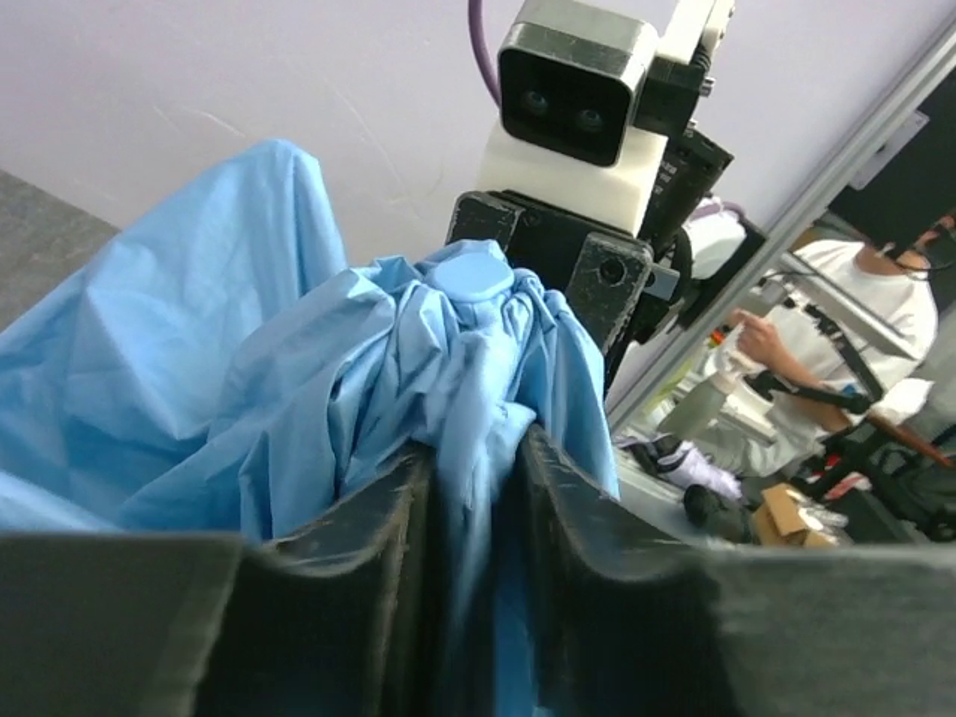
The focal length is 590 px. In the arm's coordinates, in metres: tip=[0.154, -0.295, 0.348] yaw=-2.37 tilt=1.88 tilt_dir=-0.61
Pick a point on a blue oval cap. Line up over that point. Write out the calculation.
Blue oval cap: at (472, 277)
Going straight down, the gripper lands at: (479, 437)
Error right in the image: about -0.019 m
Error up in the image: about 0.017 m
Image right, in the arm's axes = (cos(yaw), sin(yaw)) = (cos(-2.37), sin(-2.37)) = (-0.717, -0.697)
Image up, in the arm's axes = (-sin(yaw), cos(yaw)) = (0.697, -0.717)
Move = error right * image right + error up * image up = -0.019 * (-0.717, -0.697) + 0.017 * (0.697, -0.717) = (0.025, 0.001) m
Target = tip + move = (0.154, -0.295) + (0.025, 0.001) = (0.179, -0.294) m
Length of the move = sqrt(0.025^2 + 0.001^2) = 0.025 m
Lined up before the move (within 0.02 m)? 0.025 >= 0.02, so no
